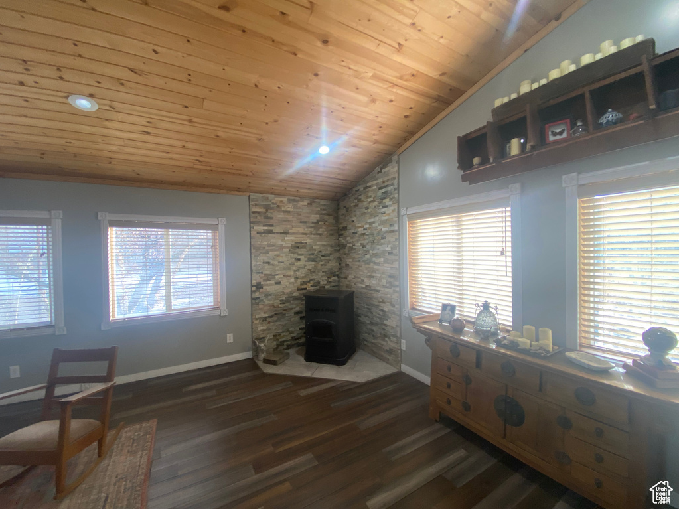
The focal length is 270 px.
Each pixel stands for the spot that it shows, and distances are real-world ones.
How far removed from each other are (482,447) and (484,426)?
203 mm

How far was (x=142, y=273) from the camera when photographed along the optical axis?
3.24 metres

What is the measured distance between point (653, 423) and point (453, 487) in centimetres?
111

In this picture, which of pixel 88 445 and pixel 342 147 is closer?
pixel 88 445

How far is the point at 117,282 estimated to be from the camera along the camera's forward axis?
3110 millimetres

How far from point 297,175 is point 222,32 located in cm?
184

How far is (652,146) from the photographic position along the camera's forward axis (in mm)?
1507

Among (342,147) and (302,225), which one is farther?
(302,225)

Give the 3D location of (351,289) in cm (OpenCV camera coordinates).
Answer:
(19, 55, 420)

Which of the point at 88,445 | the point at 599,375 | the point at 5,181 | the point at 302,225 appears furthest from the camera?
the point at 302,225

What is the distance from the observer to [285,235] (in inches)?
161

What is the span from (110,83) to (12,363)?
295 centimetres

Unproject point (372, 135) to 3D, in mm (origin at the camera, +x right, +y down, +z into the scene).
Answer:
(355, -1307, 2922)

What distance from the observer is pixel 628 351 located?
1661mm

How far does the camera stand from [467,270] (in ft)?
8.58

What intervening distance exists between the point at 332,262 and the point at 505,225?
274cm

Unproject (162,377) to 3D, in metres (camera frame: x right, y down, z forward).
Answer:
(-2.15, 1.50, 3.22)

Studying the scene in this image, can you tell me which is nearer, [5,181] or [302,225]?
[5,181]

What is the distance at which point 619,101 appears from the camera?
1620mm

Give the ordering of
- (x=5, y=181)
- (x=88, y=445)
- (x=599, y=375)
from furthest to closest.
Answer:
1. (x=5, y=181)
2. (x=88, y=445)
3. (x=599, y=375)

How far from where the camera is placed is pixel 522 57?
83.5 inches

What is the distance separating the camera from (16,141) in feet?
7.55

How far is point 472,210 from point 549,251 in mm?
734
